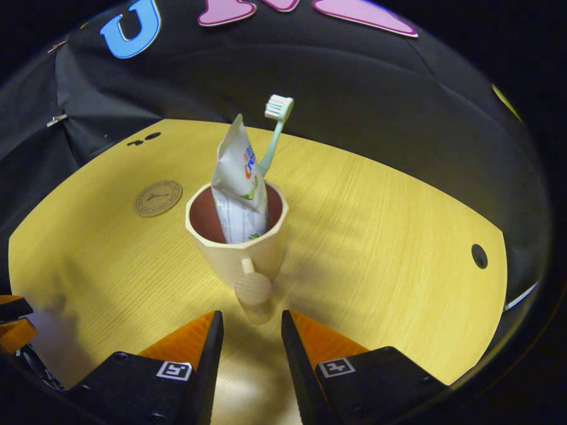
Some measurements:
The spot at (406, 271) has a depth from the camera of 204 mm.
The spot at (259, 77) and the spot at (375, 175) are 297 mm apart.
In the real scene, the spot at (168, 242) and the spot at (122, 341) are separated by 167 mm, point to point.
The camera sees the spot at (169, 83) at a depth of 391 mm.
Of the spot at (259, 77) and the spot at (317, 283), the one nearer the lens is the spot at (317, 283).
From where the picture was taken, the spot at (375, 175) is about 333 mm away.
